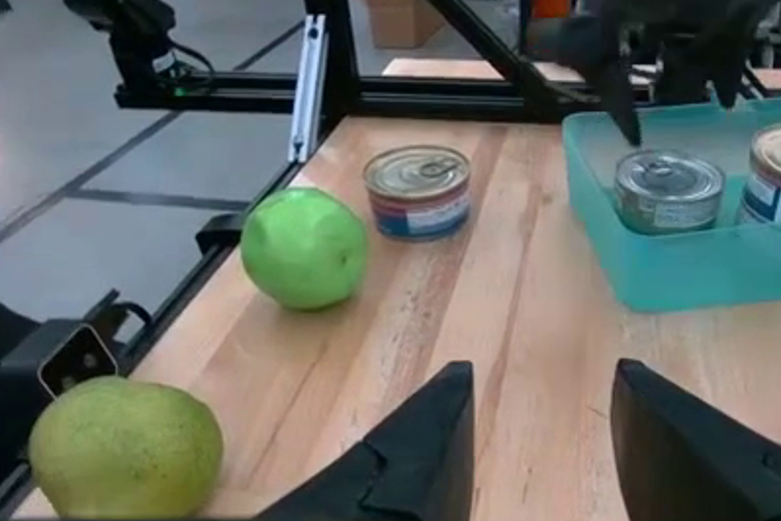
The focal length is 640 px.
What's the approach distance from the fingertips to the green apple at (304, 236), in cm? 28.7
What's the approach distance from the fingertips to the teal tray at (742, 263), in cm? 29.2
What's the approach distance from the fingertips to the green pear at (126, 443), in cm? 13.6
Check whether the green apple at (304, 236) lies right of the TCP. No
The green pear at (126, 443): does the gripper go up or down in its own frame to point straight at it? down
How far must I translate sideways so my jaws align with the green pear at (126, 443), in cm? left 16.4
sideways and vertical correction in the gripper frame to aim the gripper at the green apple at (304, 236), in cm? left 12.1 and down 5.9
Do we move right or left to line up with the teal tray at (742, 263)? right
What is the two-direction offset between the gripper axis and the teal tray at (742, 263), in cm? right 15.8 and down 7.8
